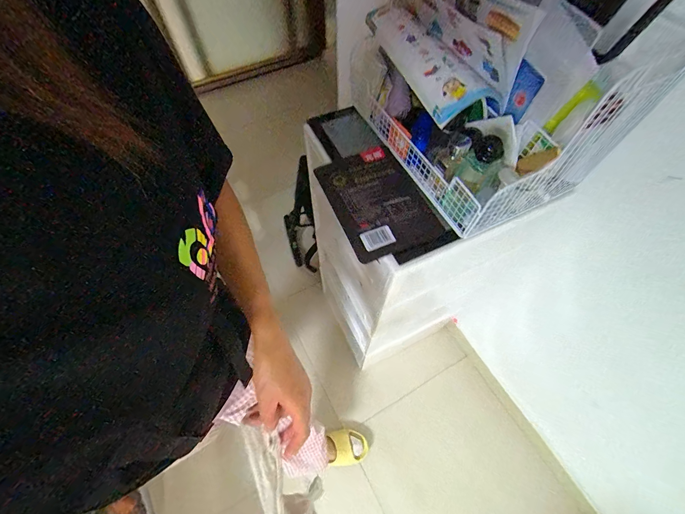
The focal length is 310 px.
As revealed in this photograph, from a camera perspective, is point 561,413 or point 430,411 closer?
point 561,413

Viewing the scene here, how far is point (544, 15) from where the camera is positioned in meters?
0.386

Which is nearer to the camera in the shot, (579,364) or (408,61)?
(408,61)

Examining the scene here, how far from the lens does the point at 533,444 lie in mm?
1159

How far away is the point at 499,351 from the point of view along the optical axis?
119.4 cm

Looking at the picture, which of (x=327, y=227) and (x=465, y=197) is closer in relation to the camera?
(x=465, y=197)

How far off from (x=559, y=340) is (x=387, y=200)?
2.943 ft

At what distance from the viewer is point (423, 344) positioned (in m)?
1.341

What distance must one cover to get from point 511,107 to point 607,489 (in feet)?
4.150

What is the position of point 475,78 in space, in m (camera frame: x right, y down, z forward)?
(0.204, -0.273, 0.481)

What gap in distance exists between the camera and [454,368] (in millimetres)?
1283

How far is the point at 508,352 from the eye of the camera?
117.5 cm

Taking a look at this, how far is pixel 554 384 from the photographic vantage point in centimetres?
108.8

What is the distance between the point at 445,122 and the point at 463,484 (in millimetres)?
1234

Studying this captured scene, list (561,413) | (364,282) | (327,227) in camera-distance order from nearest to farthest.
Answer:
(364,282), (327,227), (561,413)

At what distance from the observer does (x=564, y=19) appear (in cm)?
37.1

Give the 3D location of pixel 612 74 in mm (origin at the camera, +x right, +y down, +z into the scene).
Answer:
(375, -253, 435)

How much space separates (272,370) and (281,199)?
1.274 metres

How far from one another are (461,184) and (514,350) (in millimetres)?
942

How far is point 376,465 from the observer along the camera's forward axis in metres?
1.150

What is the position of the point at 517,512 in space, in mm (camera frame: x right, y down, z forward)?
(600, 877, 1076)

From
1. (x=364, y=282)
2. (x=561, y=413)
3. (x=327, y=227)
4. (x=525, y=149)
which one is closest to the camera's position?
(x=525, y=149)

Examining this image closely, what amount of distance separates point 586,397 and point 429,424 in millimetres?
536
